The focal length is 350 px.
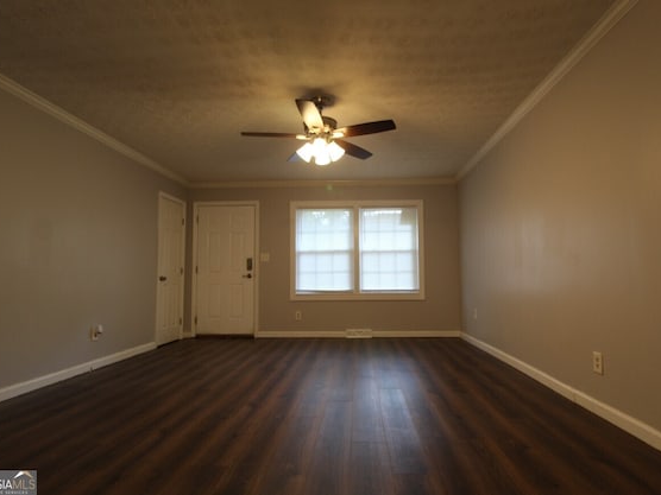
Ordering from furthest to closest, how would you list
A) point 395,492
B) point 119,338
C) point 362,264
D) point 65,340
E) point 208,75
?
1. point 362,264
2. point 119,338
3. point 65,340
4. point 208,75
5. point 395,492

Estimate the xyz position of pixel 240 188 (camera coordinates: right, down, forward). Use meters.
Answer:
(-1.39, -0.93, 5.52)

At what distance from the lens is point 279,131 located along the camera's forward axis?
3.59m

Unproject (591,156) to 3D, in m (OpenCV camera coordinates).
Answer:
(1.68, -0.59, 2.19)

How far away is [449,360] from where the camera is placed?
371cm

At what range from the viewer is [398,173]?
505 centimetres

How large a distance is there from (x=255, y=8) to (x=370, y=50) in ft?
2.50

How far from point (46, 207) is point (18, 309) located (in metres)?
0.87

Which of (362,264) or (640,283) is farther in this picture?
(362,264)

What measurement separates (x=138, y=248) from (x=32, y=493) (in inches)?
124

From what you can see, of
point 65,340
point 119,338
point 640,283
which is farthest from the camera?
point 119,338

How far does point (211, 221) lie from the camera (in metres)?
5.53

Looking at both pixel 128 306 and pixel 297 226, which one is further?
pixel 297 226

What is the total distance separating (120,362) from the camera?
12.5ft

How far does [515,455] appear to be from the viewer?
1.72 m

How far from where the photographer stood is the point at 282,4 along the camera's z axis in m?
1.95

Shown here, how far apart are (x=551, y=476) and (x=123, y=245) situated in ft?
14.1

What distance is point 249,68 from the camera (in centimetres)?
252

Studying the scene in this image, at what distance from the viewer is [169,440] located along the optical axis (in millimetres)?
1971

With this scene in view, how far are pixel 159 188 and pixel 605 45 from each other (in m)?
4.85

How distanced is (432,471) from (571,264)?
5.74 feet

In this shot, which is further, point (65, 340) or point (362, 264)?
point (362, 264)

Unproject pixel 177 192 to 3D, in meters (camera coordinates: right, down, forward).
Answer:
(-2.25, -0.81, 5.28)
